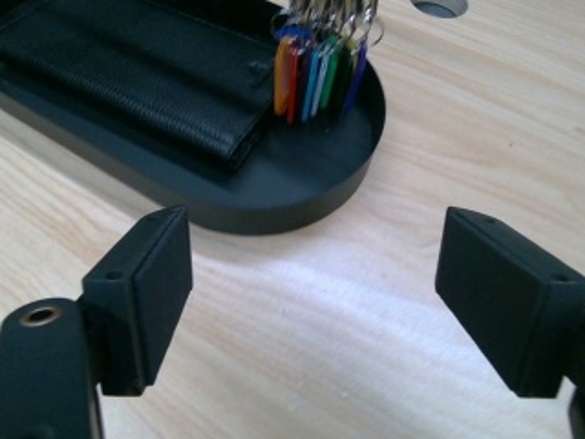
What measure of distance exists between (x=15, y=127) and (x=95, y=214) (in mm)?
87

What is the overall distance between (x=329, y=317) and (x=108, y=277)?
14.0 cm

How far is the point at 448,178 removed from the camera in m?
0.243

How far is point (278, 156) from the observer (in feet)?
0.791

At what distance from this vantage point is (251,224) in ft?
0.664

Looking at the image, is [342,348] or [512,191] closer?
[342,348]

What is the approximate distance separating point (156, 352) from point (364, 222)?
0.162m

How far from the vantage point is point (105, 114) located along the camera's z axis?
243mm

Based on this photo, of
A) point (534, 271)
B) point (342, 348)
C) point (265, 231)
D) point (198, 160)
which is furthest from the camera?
point (198, 160)

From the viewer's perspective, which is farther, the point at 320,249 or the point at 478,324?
the point at 320,249

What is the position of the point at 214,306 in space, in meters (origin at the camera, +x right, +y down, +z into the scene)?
(-0.038, 0.043, 0.194)

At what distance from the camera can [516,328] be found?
0.077m

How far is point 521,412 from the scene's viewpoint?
7.11 inches

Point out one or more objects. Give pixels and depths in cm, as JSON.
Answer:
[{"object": "coloured key tags", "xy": [317, 74], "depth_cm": 22.7}, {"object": "black wallet", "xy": [134, 74], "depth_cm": 23.9}]

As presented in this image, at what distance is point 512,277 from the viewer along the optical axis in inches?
3.07

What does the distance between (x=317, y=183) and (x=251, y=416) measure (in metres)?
0.127

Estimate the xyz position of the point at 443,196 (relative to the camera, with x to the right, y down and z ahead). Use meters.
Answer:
(0.089, -0.013, 0.236)

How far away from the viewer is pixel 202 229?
214 millimetres
